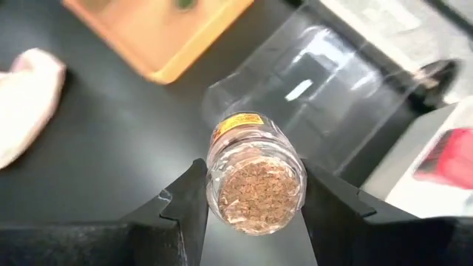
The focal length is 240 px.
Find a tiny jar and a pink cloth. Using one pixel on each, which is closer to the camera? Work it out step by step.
Tiny jar: pixel (256, 174), depth ≈ 8.2 cm
Pink cloth: pixel (32, 82), depth ≈ 32.6 cm
Depths: 8.2 < 32.6
Answer: tiny jar
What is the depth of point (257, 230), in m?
0.089
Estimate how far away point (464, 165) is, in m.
0.276
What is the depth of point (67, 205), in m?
0.351
